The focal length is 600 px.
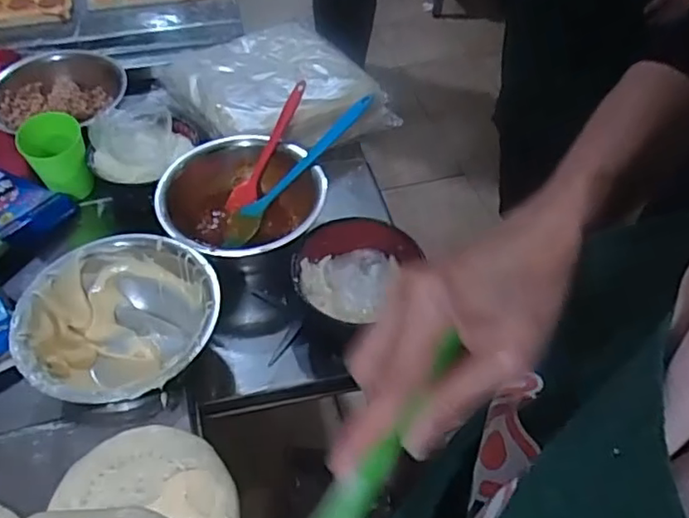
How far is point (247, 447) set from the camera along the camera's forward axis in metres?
1.006

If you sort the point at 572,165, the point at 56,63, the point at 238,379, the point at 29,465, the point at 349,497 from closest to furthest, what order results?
the point at 349,497 → the point at 572,165 → the point at 29,465 → the point at 238,379 → the point at 56,63

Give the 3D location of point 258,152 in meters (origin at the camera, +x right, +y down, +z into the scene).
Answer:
(-0.113, -0.139, 0.771)

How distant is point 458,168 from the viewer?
1975mm

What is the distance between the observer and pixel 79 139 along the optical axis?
0.749 meters

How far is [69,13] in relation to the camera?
97.0 centimetres

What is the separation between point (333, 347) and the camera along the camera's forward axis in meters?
0.627

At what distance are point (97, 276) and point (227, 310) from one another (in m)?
0.156

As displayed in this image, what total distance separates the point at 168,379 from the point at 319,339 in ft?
0.545

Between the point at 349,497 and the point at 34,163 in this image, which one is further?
the point at 34,163

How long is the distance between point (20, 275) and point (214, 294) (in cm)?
30.0

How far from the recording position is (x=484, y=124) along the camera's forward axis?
2.145m

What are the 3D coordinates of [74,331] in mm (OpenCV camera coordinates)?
(-290, 77, 633)

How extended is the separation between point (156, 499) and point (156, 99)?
64.8 cm

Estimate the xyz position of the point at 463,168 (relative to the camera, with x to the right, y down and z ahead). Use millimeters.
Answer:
(389, -300, 1993)

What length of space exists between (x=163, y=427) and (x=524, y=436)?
0.328m

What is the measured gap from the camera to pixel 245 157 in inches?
30.20

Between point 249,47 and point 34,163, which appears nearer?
point 34,163

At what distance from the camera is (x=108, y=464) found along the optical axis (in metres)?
0.495

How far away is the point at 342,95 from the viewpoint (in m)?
0.833

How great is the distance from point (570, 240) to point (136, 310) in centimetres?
50.9

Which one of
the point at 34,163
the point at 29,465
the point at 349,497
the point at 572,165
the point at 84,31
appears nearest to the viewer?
the point at 349,497

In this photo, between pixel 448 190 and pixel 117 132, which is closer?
pixel 117 132
